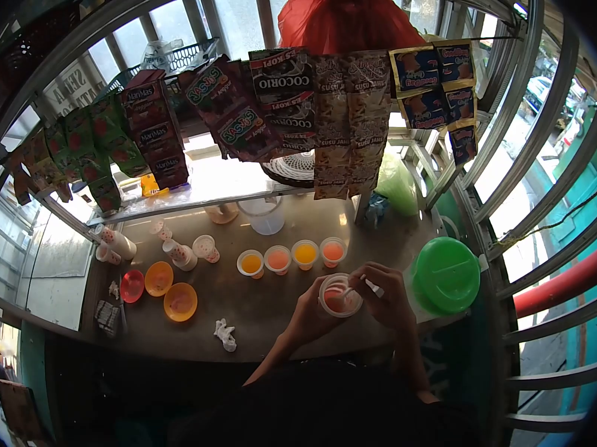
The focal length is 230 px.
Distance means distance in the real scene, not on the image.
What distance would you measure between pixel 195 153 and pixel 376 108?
58.6 cm

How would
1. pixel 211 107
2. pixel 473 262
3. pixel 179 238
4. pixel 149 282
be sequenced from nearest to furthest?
1. pixel 211 107
2. pixel 473 262
3. pixel 149 282
4. pixel 179 238

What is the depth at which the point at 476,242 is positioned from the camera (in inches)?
22.75

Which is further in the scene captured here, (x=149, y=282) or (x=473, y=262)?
(x=149, y=282)

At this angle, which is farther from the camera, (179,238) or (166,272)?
(179,238)

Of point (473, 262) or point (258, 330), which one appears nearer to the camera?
point (473, 262)

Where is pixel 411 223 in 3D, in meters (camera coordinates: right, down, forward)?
(0.390, -0.004, 0.727)

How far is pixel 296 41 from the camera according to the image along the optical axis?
294 mm

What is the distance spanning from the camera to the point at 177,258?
0.601 m

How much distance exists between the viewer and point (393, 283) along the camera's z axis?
0.906 feet

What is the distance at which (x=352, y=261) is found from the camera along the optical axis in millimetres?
661

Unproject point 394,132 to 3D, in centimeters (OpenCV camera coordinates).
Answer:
(35.2, -33.2, 73.3)

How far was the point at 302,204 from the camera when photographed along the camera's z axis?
0.780 m

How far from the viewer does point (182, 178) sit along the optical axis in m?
0.413

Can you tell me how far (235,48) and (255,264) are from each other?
560mm

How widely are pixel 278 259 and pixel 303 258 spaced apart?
6.6 centimetres

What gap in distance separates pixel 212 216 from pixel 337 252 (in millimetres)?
422

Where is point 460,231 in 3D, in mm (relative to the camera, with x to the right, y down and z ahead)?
(587, 23, 676)

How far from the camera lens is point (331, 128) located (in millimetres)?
358

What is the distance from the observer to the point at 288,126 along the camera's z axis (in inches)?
12.38

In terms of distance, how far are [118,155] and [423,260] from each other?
0.606 metres

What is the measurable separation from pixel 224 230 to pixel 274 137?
499mm

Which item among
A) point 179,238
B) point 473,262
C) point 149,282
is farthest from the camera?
point 179,238
